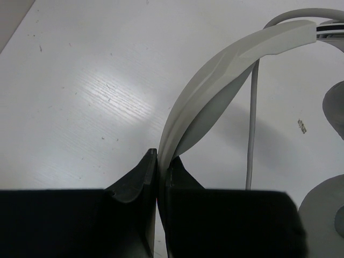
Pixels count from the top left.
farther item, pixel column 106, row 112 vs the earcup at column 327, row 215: Pixel column 106, row 112.
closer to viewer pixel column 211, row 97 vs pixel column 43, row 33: Pixel column 211, row 97.
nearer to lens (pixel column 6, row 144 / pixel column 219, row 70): Pixel column 219, row 70.
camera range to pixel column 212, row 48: 397 millimeters.
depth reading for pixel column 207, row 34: 395 millimeters.
